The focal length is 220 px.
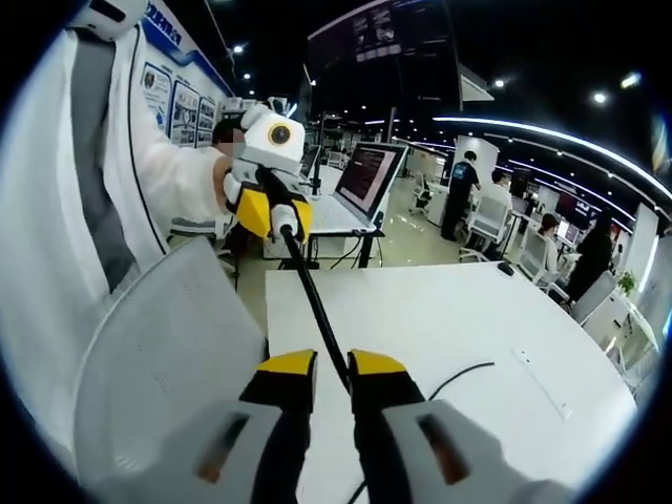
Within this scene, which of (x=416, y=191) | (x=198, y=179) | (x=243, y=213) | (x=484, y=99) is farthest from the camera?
(x=416, y=191)

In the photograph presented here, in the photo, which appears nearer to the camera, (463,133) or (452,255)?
(452,255)

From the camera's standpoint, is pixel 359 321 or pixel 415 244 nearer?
pixel 359 321

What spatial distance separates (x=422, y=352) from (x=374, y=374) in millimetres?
398

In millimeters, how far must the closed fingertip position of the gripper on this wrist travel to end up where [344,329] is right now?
344

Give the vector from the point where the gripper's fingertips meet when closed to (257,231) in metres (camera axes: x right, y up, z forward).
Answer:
(-0.063, 0.078, 0.031)

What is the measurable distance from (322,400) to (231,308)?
0.207 meters

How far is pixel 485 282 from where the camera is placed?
0.722m

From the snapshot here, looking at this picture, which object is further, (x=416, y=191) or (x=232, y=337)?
(x=416, y=191)

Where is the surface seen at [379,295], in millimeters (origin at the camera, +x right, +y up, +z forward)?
(115, -113, 580)

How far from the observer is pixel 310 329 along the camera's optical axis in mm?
439

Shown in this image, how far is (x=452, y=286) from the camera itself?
67.1 cm

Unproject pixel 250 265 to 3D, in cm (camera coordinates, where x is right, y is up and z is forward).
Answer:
(-82.9, -11.3, 201.3)

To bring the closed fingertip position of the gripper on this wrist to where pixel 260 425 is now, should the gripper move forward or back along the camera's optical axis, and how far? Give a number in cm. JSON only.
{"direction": "back", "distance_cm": 7.9}

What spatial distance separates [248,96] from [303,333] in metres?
4.643

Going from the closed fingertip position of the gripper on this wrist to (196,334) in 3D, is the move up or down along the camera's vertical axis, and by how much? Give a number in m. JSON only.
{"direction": "down", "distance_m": 0.034}

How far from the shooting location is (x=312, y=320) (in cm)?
46.2

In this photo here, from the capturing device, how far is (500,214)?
2279mm

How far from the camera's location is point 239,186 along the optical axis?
0.179m

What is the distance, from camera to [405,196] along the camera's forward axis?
493.2 cm

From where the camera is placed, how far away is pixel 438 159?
4.846 meters

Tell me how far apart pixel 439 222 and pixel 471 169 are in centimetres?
125.3

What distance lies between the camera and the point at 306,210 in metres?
0.191

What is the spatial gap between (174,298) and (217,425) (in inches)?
8.16

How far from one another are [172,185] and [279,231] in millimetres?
237

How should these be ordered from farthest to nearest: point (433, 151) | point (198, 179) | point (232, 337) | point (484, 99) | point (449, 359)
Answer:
point (433, 151) > point (484, 99) > point (449, 359) > point (232, 337) > point (198, 179)

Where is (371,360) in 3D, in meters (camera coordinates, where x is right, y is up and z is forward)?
(0.016, -0.051, 0.096)
